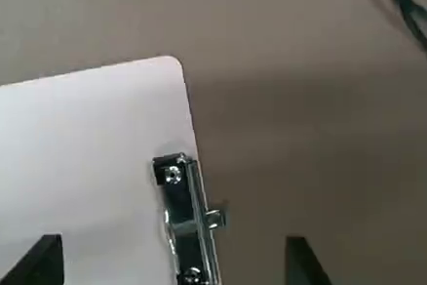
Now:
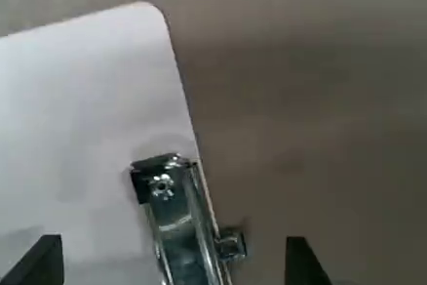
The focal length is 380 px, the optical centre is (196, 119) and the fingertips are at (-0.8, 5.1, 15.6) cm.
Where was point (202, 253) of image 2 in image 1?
[196, 222]
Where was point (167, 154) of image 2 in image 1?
[177, 153]
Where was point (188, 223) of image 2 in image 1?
[188, 201]
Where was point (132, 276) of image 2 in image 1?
[143, 235]
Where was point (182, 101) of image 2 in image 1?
[189, 120]
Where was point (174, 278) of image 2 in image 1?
[176, 238]
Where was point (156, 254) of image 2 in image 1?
[165, 219]
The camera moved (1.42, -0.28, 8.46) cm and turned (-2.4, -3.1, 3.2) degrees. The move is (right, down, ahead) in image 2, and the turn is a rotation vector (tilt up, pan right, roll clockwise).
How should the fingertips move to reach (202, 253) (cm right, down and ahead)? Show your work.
Same point in image 1: (196, 222)
Lens distortion: small
With the camera's turn undone = (196, 222) rotated by (2.4, 3.1, -3.2) degrees = (222, 205)
Shift in y = 205 - 253 = -48 px
Pixels from centre = 205 - 119 = 86 px
Depth = (focal length * move down - pixels from centre * move ahead) / shift = (380 * (-0.28) - 86 * 8.46) / (-48) = (-106.4 - 727.56) / (-48) = -833.96 / (-48) = 17.4 cm
Right of the camera = (x - centre x) * depth / focal length = (202 - 196) * 17.4 / 380 = 0.3 cm
Down from the camera = (y - centre y) * depth / focal length = (253 - 119) * 17.4 / 380 = 6.1 cm
Offset = (right, down, depth) - fingertips = (0.3, 6.1, 17.4) - (-0.8, 5.1, 15.6) = (1.1, 1.0, 1.8) cm
If I closed now, would that point be between the fingertips? no
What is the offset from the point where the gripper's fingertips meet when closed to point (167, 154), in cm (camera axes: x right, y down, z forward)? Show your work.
Same point in image 1: (177, 153)
Lens distortion: small
With the camera's turn undone = (177, 153) rotated by (2.4, 3.1, -3.2) degrees = (199, 137)
Shift in x = 199 - 167 = 32 px
Pixels from centre = 199 - 196 = 3 px
Depth = (focal length * move right - pixels from centre * move ahead) / shift = (380 * 1.42 - 3 * 8.46) / 32 = (539.6 - 25.38) / 32 = 514.22 / 32 = 16.1 cm
Right of the camera = (x - centre x) * depth / focal length = (167 - 196) * 16.1 / 380 = -1.2 cm
Down from the camera = (y - centre y) * depth / focal length = (154 - 119) * 16.1 / 380 = 1.5 cm
Offset = (right, down, depth) - fingertips = (-1.2, 1.5, 16.1) - (-0.8, 5.1, 15.6) = (-0.4, -3.6, 0.5) cm
If I closed now, would that point be between the fingertips? no
